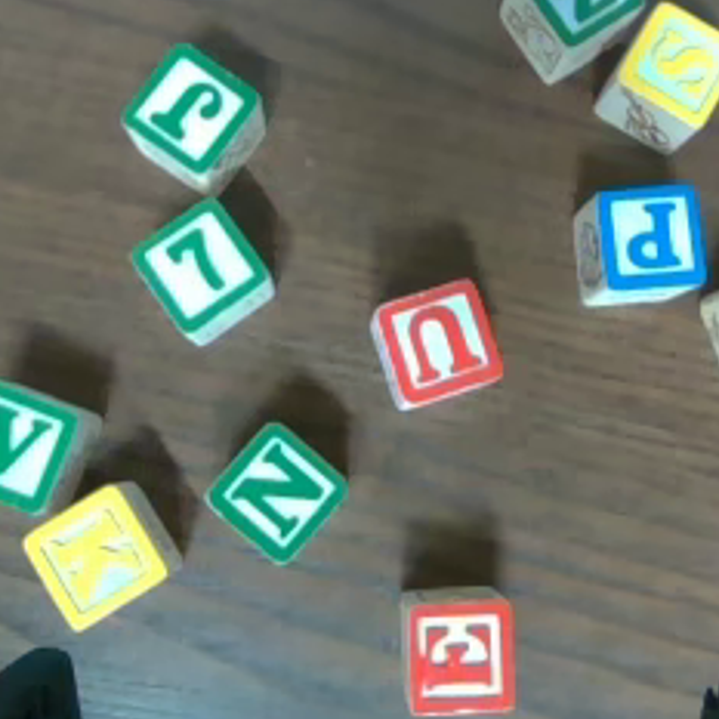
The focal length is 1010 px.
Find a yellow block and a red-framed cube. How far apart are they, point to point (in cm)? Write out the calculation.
Yellow block: pixel (103, 553), depth ≈ 27.4 cm
Red-framed cube: pixel (430, 325), depth ≈ 28.6 cm
Offset in the image plane ≈ 11.0 cm
Depth offset = 28.6 − 27.4 = 1.2 cm
Straight-line distance = √(offset in the image plane² + depth offset²) = √(11.0² + 1.2²) = 11.1 cm
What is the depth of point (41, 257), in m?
0.311
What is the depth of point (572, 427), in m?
0.315
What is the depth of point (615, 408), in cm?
31.7
